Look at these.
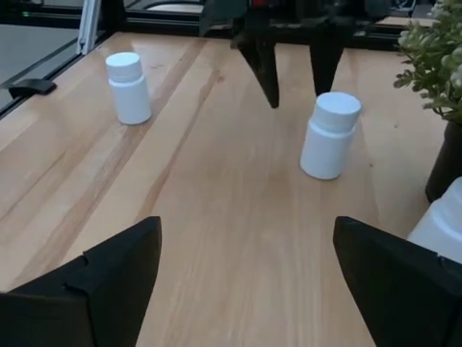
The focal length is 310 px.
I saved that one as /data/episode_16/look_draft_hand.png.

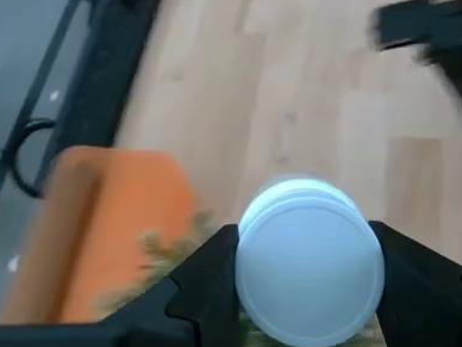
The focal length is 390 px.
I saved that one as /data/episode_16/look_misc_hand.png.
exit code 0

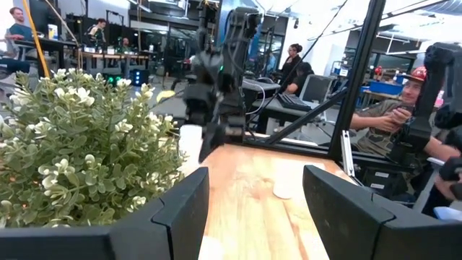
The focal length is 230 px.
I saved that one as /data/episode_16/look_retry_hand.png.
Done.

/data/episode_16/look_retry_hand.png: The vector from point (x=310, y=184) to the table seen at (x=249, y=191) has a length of 16.0 inches.
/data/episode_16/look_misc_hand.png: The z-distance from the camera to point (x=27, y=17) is 76.3 inches.
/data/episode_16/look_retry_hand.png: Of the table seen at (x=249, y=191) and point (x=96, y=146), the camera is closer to point (x=96, y=146).
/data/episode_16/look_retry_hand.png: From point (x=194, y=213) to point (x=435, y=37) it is 212.0 inches.
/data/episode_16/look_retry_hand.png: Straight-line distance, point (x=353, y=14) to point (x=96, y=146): 177.6 inches.
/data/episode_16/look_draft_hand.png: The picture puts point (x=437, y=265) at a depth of 2.8 inches.
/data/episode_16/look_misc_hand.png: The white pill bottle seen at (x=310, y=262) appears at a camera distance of 3.6 inches.
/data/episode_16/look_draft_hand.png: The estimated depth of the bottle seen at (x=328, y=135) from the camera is 10.3 inches.
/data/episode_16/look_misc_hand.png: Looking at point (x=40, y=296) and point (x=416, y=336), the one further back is point (x=40, y=296).
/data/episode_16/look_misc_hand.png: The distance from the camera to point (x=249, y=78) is 17.1 inches.
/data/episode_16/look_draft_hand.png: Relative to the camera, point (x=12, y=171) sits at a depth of 11.7 inches.
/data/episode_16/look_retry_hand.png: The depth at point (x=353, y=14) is 146.3 inches.
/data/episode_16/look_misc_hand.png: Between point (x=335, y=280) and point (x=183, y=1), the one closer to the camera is point (x=335, y=280).
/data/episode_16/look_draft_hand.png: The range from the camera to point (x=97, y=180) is 11.4 inches.
